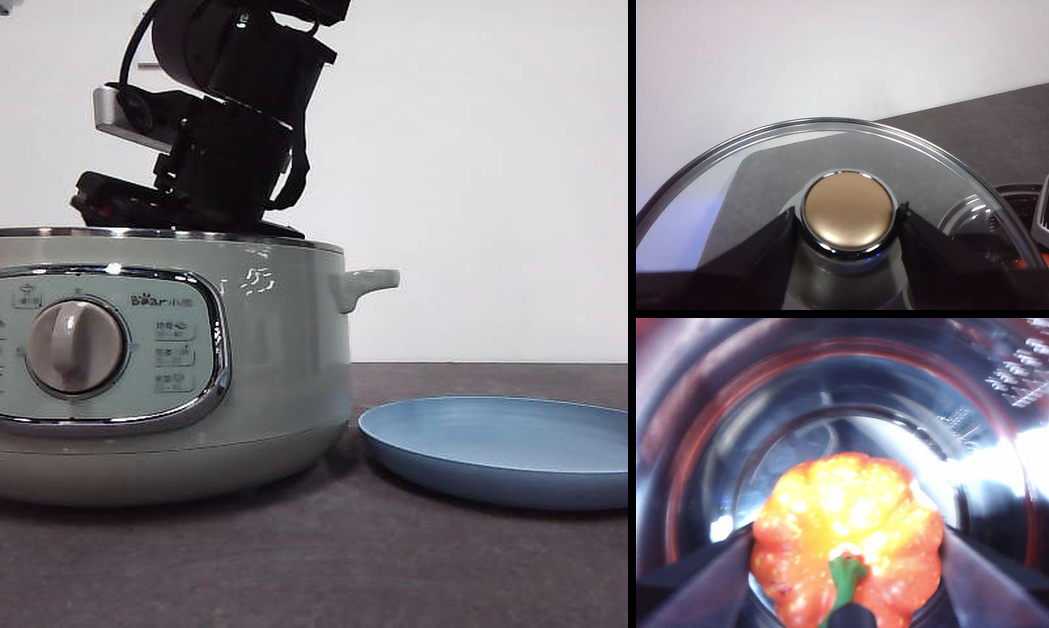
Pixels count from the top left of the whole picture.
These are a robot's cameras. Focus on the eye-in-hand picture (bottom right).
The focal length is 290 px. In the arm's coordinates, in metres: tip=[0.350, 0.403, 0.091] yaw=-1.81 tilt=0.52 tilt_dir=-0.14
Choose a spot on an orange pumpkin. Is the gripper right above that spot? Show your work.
Orange pumpkin: at (849, 505)
Where the gripper would land: (847, 528)
Error right in the picture ≈ 0.002 m
Error up in the picture ≈ 0.010 m
Picture right, in the arm's axes = (cos(yaw), sin(yaw)) = (cos(-1.81), sin(-1.81)) = (-0.237, -0.972)
Picture up, in the arm's axes = (-sin(yaw), cos(yaw)) = (0.972, -0.237)
Move = error right × picture right + error up × picture up = 0.002 × (-0.237, -0.972) + 0.010 × (0.972, -0.237) = (0.009, -0.004) m
New position = tip + move = (0.350, 0.403) + (0.009, -0.004) = (0.359, 0.399) m
Length of the move = √(0.009² + (-0.004)²) = 0.010 m
Lined up (within 0.02 m)? 0.010 < 0.02, so yes
